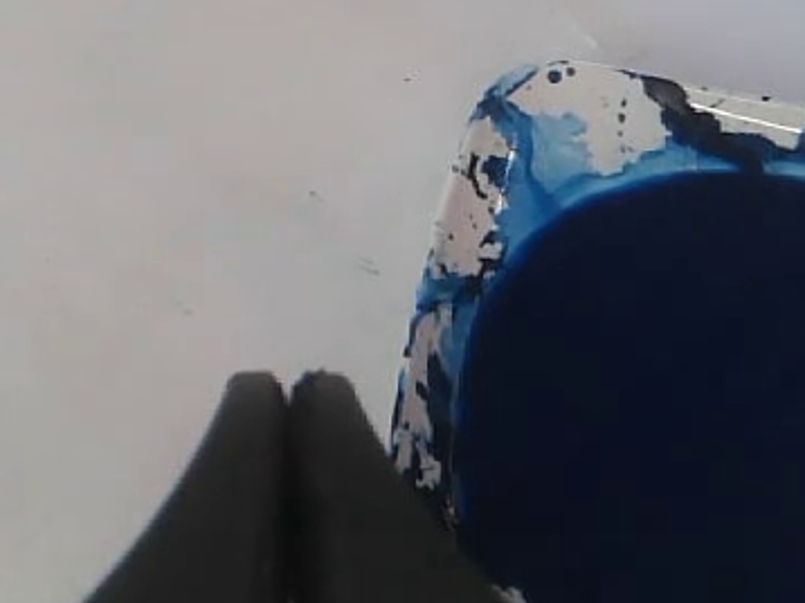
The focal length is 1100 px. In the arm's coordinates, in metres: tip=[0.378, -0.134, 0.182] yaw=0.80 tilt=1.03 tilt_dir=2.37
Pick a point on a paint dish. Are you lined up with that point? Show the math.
Paint dish: pixel (457, 235)
Where the gripper would land if it went straight down: below the picture
Gap right in the picture ≈ 0.051 m
Gap up in the picture ≈ 0.124 m
Picture right, in the arm's axes = (cos(yaw), sin(yaw)) = (cos(0.80), sin(0.80)) = (0.697, 0.717)
Picture up, in the arm's axes = (-sin(yaw), cos(yaw)) = (-0.717, 0.697)
Move = gap right × picture right + gap up × picture up = 0.051 × (0.697, 0.717) + 0.124 × (-0.717, 0.697) = (-0.053, 0.123) m
New position = tip + move = (0.378, -0.134) + (-0.053, 0.123) = (0.325, -0.011) m
Length of the move = √((-0.053)² + 0.123²) = 0.134 m
Lined up (within 0.02 m)? 0.134 ≥ 0.02, so no
